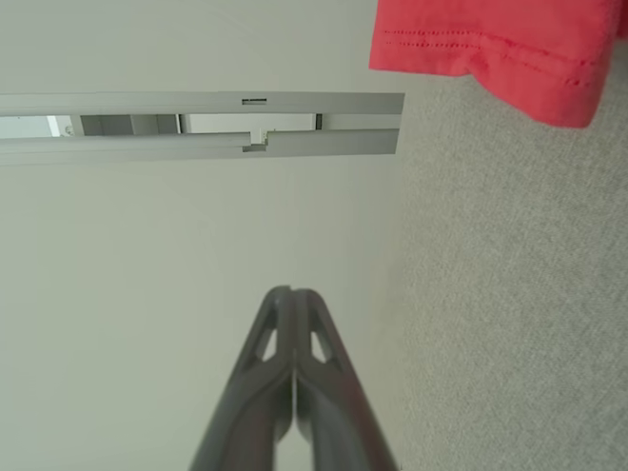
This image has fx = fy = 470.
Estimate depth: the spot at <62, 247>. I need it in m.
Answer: 0.737 metres
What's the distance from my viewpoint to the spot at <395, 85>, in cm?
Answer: 69.6 centimetres
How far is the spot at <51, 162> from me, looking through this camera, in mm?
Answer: 665 millimetres
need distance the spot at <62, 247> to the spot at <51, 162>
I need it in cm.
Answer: 15.0 centimetres
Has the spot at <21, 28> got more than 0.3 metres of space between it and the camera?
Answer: yes
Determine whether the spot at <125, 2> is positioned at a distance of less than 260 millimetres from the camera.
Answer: no
